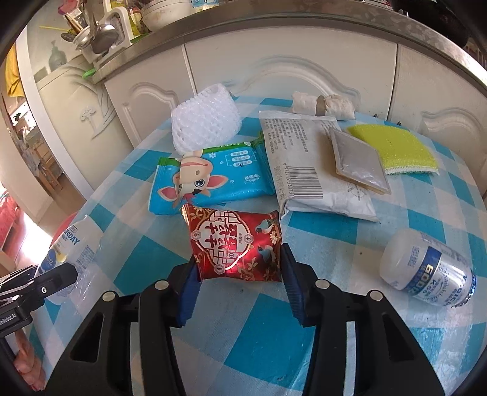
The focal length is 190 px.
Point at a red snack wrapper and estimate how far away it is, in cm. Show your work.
Location: (232, 244)
Endpoints: (190, 241), (281, 243)
Span in pixels = √((281 − 190)² + (243 − 241)²) = 91 px
Real span ≈ 5.6 cm
Distance from the camera = focal length × real span / span in pixels = 190 × 5.6 / 91 = 11.7 cm
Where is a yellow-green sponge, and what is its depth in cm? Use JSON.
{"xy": [401, 151], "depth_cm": 15.8}
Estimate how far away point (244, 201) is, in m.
0.16
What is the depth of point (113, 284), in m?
0.12
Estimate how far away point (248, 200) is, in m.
0.16
